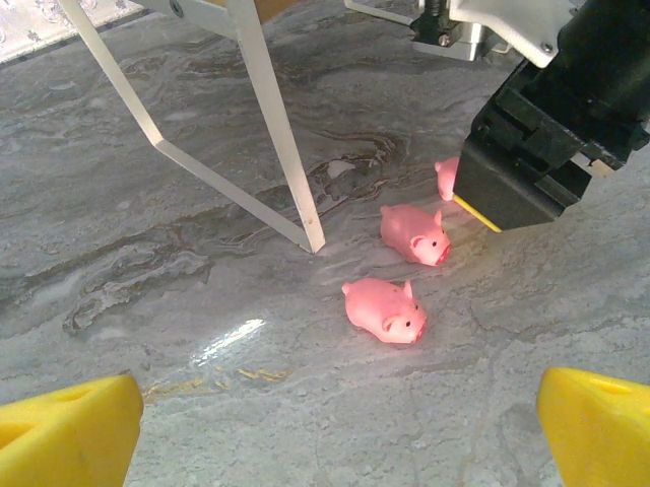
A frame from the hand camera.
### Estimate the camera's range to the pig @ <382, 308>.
217 millimetres

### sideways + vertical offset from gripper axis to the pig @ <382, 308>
right: 26 millimetres; down: 54 millimetres

